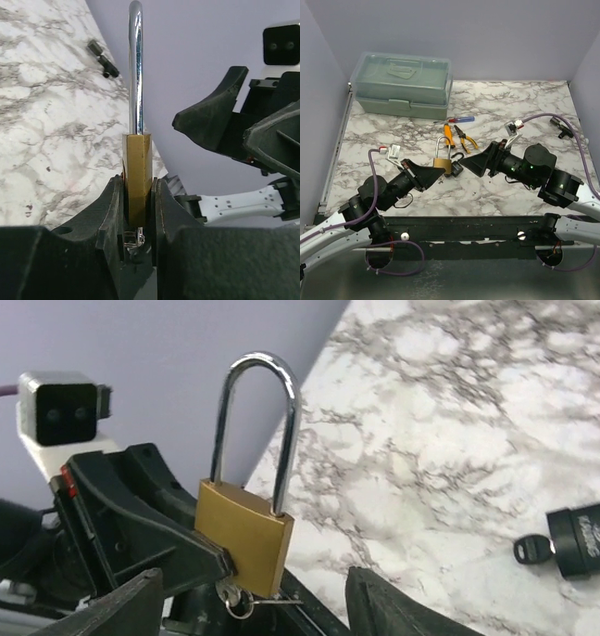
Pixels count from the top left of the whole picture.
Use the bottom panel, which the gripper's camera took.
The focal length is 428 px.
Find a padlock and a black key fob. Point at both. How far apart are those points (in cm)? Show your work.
Padlock: pixel (244, 535), depth ≈ 20.8 cm
Black key fob: pixel (534, 549), depth ≈ 35.2 cm
Difference across the image ≈ 23.2 cm
Depth difference = 35.2 - 20.8 = 14.4 cm
Total distance = √(difference across the image² + depth difference²) = √(23.2² + 14.4²) = 27.3 cm
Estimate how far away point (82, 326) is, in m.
0.587
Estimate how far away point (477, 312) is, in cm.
50.3
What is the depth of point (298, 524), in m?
0.615
